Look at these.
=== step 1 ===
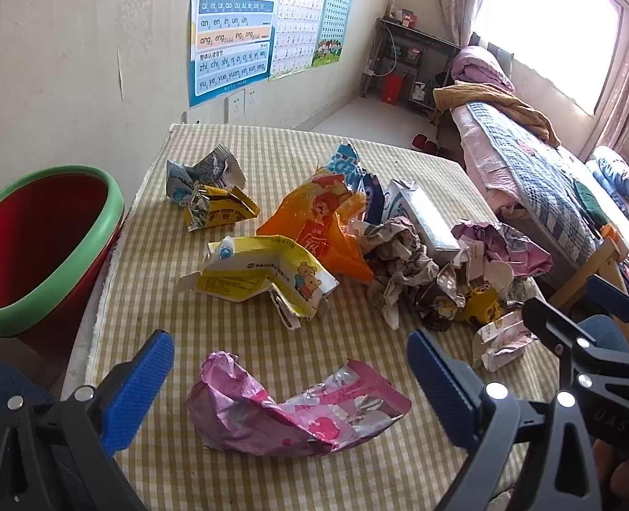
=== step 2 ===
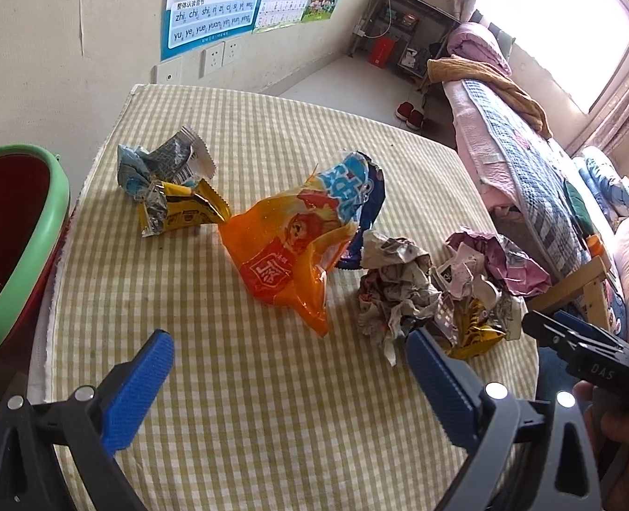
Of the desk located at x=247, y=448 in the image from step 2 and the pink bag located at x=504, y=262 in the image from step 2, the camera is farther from the pink bag.
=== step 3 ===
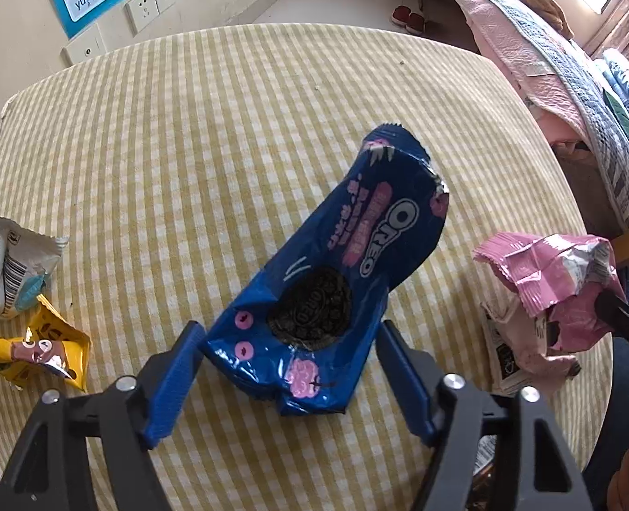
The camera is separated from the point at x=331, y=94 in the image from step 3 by 17.2 centimetres.
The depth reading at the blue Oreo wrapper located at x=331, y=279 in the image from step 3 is 11.4 centimetres.
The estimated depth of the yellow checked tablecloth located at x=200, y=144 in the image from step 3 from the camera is 14.4 centimetres.
